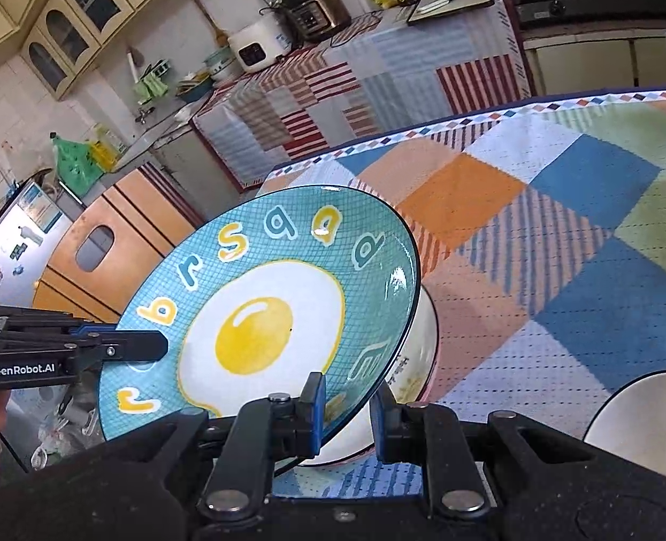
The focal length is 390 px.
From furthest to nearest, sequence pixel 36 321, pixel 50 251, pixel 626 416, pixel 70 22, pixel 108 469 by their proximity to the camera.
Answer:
1. pixel 70 22
2. pixel 50 251
3. pixel 36 321
4. pixel 626 416
5. pixel 108 469

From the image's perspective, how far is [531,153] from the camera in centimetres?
43.7

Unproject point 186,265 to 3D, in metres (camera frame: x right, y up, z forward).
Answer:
(-0.096, 0.004, 0.250)

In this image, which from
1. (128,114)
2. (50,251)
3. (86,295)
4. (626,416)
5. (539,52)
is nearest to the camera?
(626,416)

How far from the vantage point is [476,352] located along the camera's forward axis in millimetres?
317

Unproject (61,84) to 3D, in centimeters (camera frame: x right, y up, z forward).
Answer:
(-164.3, 116.0, 181.2)

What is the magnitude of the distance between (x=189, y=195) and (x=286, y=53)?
3.072ft

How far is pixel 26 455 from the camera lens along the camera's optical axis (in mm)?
1247

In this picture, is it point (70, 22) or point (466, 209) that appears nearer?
point (466, 209)

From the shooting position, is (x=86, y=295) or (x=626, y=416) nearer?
(x=626, y=416)

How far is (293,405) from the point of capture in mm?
103

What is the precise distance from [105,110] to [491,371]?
2.656m

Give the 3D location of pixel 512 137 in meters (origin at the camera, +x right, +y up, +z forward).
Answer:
(0.237, 0.181, 0.475)

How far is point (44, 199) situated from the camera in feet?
3.656

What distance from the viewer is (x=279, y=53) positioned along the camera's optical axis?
147.3 centimetres

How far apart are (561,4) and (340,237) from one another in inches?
49.19

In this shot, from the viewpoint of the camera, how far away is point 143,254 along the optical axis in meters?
0.735

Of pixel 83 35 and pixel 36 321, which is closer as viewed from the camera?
pixel 36 321

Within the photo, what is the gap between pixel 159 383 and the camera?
20.5 centimetres

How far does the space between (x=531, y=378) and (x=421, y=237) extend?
0.702ft

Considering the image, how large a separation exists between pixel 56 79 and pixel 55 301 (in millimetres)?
2088

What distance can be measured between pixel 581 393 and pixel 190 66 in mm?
2230

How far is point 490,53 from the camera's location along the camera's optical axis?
104.7 centimetres
